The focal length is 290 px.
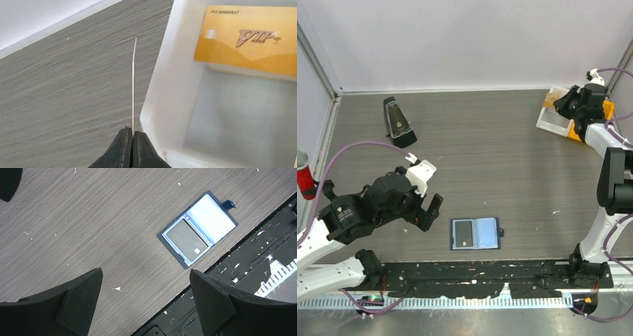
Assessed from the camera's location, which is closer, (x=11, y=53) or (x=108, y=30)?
(x=108, y=30)

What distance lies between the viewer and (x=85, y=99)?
35.7 centimetres

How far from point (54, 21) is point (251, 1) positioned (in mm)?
286

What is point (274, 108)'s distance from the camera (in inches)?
9.73

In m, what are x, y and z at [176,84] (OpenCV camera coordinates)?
(0.023, 0.000, 0.246)

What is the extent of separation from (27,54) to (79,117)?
158 mm

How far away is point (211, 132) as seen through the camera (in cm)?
26.8

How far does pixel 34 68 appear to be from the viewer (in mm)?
419

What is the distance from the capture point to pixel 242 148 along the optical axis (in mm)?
251

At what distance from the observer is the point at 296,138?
0.233m

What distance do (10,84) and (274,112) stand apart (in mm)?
378

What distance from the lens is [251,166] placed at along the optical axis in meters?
0.242

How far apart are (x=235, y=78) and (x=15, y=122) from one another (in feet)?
1.036

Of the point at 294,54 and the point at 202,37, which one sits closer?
the point at 294,54

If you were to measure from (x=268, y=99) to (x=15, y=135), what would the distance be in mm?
340

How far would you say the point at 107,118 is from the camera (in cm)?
33.3

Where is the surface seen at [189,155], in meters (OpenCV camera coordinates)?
(0.036, 0.062, 0.244)

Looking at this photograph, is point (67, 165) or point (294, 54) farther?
point (67, 165)

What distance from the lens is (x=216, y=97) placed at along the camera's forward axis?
275 millimetres

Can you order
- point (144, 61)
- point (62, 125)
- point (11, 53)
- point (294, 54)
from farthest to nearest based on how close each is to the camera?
point (11, 53), point (62, 125), point (144, 61), point (294, 54)

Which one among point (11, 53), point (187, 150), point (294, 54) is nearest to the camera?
point (294, 54)

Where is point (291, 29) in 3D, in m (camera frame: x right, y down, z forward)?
(0.110, -0.042, 0.227)

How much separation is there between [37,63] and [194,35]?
262 millimetres
